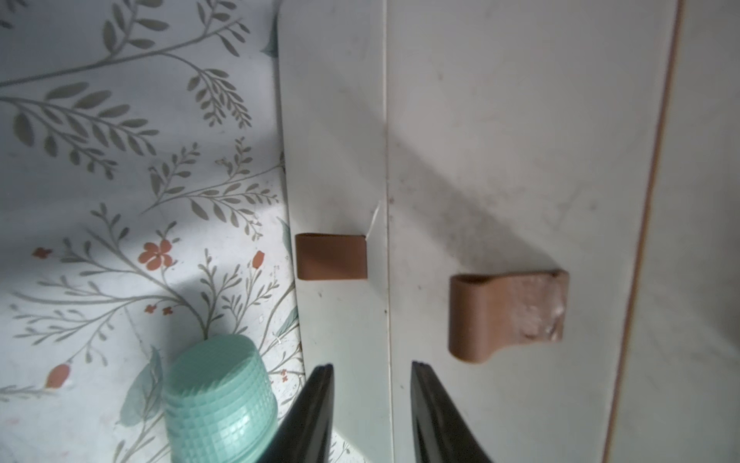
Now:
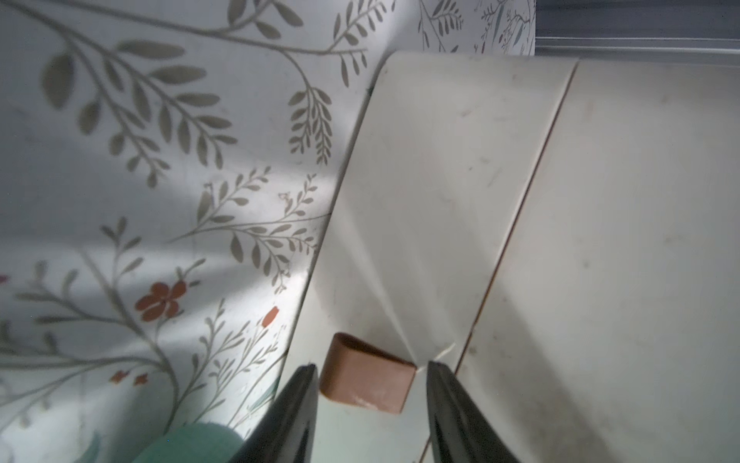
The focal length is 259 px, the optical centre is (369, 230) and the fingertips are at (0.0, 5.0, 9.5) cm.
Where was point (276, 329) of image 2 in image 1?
[270, 269]
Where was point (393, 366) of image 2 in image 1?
[346, 240]
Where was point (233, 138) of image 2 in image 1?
[155, 130]
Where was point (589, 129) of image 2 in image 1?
out of view
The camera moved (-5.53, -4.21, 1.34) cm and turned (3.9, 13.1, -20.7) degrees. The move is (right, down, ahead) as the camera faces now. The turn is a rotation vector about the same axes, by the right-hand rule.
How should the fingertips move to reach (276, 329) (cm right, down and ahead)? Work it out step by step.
Match in image 1: (270, 269)
Lens distortion: small
Without the rotation = (270, 269) rotated by (-3.9, -13.1, 20.7) degrees = (182, 239)
Disparity in x = 182 − 276 = -94 px
Pixels from centre = 182 − 369 = -187 px
Depth = (focal length × move right − pixels from centre × move ahead) ÷ disparity = (259 × (-5.53) − (-187) × 1.34) ÷ (-94) = (-1432.27 − (-250.58)) ÷ (-94) = -1181.69 ÷ (-94) = 12.6 cm
Right of the camera ≈ -4.5 cm
Down from the camera ≈ 4.5 cm
From the fingertips = (right, down, depth) − fingertips = (-4.5, 4.5, 12.6) − (0.0, 5.0, 9.5) = (-4.5, -0.5, 3.1) cm
Is that point where the fingertips would close? no
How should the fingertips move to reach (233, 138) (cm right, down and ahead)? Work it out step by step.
Match in image 1: (155, 130)
Lens distortion: small
Without the rotation = (155, 130) rotated by (-3.9, -13.1, 20.7) degrees = (106, 36)
Disparity in x = 106 − 233 = -127 px
Pixels from centre = 106 − 369 = -263 px
Depth = (focal length × move right − pixels from centre × move ahead) ÷ disparity = (259 × (-5.53) − (-263) × 1.34) ÷ (-127) = (-1432.27 − (-352.42)) ÷ (-127) = -1079.85 ÷ (-127) = 8.5 cm
Right of the camera ≈ -4.5 cm
Down from the camera ≈ -2.8 cm
From the fingertips = (right, down, depth) − fingertips = (-4.5, -2.8, 8.5) − (0.0, 5.0, 9.5) = (-4.5, -7.8, -1.0) cm
Is that point where the fingertips would close? no
